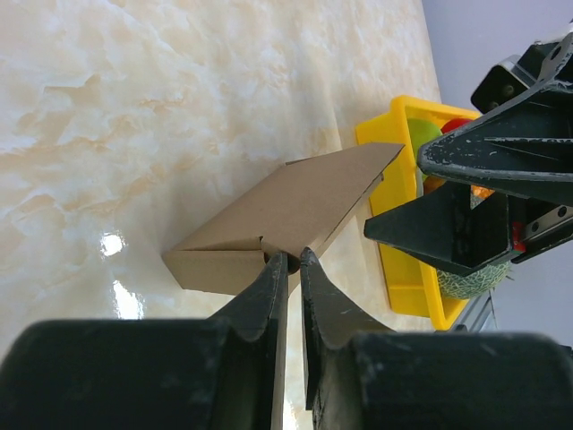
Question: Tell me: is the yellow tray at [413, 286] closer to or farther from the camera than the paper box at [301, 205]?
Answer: farther

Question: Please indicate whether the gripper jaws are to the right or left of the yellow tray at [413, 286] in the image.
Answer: left

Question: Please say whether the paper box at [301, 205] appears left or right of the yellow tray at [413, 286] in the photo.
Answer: left

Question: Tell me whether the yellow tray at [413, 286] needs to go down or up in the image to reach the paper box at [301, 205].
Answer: up

